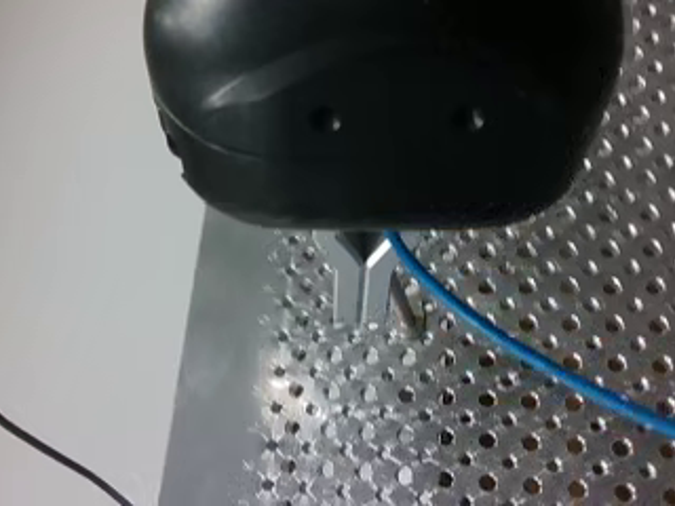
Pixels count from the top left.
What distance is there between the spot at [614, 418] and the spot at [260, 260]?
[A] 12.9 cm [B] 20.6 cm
[B] 20.6 cm

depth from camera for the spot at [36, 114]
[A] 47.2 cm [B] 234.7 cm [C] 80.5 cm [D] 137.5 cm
[D] 137.5 cm

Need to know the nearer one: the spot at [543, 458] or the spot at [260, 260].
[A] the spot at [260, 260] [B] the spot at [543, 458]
[B] the spot at [543, 458]

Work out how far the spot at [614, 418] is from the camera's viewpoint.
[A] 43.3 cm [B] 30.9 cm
[B] 30.9 cm

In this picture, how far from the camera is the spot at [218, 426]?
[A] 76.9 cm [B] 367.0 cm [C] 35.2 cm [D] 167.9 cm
[C] 35.2 cm

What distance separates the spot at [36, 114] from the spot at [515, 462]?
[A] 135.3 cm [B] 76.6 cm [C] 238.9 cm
[A] 135.3 cm

